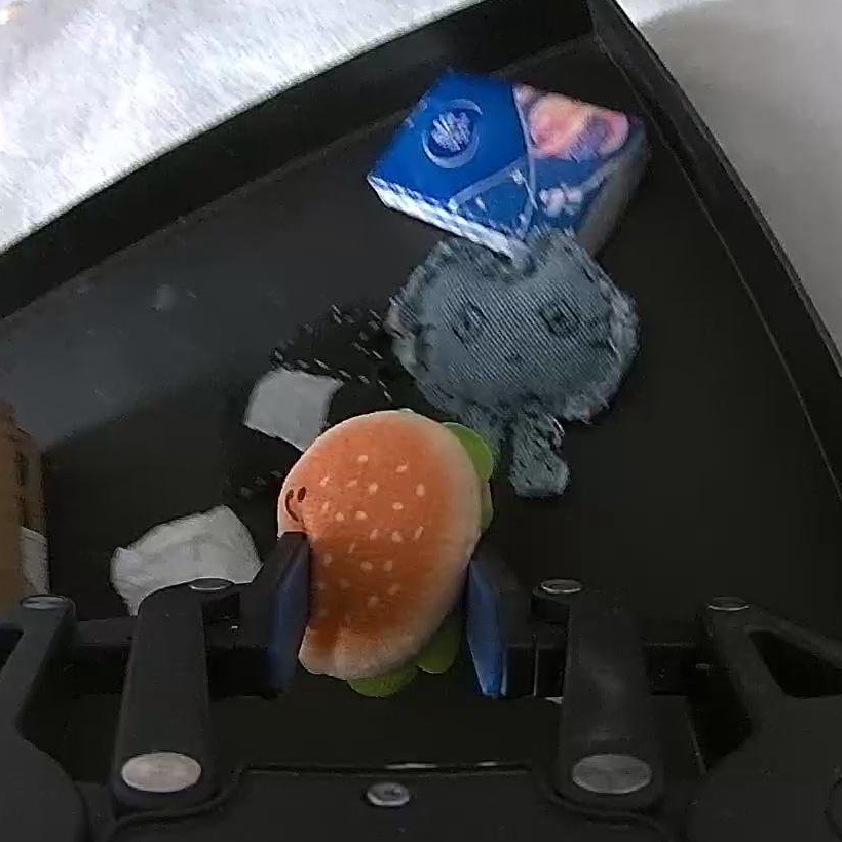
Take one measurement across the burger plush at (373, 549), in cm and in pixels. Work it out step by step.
True size ≈ 5.0 cm
Endpoints: (342, 678), (408, 410)
Size in pixels = √((408 - 342)² + (678 - 410)²) = 276 px
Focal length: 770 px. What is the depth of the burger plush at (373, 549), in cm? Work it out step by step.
Depth = focal length · true size / size in pixels = 770 · 5.0 / 276 = 13.9 cm
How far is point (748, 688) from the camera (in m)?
0.07
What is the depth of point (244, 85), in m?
0.32
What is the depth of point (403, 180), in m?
0.21
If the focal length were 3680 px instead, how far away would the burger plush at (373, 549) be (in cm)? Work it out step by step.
Depth = focal length · true size / size in pixels = 3680 · 5.0 / 276 = 66.7 cm
